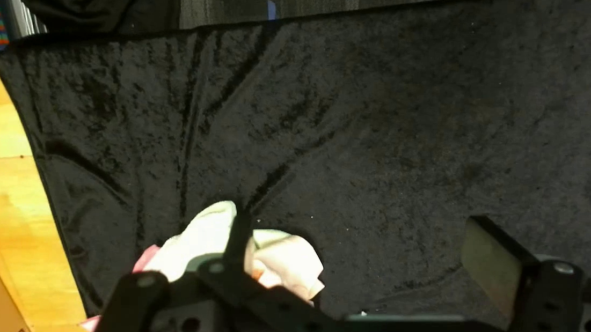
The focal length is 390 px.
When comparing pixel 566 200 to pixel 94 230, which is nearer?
pixel 566 200

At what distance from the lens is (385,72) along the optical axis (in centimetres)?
47.7

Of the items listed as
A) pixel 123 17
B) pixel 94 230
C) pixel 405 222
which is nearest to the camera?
pixel 405 222

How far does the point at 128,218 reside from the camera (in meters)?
0.575

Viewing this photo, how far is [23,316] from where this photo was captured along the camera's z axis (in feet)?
2.160

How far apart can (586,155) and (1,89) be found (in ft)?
2.482

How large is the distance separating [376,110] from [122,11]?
1.108 meters

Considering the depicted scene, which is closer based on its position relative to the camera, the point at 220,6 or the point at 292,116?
the point at 292,116

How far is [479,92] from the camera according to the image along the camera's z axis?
1.559 ft

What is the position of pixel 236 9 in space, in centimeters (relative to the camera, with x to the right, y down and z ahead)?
(-19.5, -51.6, 130.5)

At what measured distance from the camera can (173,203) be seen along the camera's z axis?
1.842ft

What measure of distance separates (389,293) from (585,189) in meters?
0.284

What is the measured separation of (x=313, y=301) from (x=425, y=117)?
31.5 cm

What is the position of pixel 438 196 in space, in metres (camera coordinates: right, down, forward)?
(0.188, 0.041, 0.524)

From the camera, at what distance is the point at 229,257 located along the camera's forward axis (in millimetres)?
124

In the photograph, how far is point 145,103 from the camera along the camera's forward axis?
0.515m

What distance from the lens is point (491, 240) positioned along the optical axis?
0.140 m

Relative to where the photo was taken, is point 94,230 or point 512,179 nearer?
point 512,179

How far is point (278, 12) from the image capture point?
4.217 ft

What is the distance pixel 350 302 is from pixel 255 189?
0.227 meters

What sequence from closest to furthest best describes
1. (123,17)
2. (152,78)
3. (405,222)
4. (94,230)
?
1. (152,78)
2. (405,222)
3. (94,230)
4. (123,17)

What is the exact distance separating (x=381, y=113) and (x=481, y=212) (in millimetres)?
190

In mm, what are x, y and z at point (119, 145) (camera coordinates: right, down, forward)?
(-243, -29, 538)
